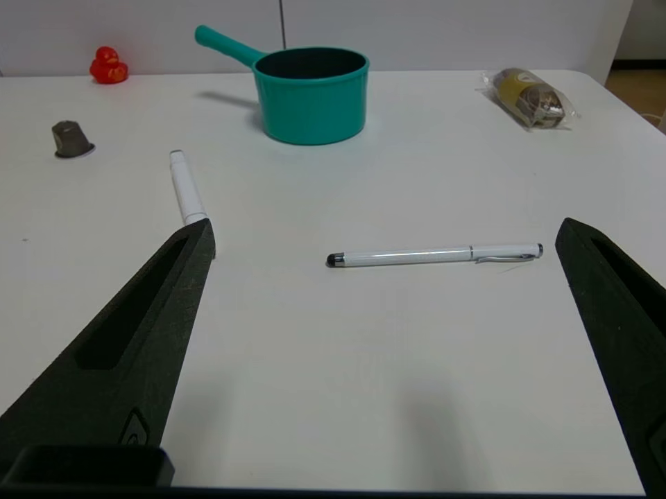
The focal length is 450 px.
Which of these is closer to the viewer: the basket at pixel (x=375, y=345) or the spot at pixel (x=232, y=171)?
Basket not visible
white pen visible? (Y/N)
Y
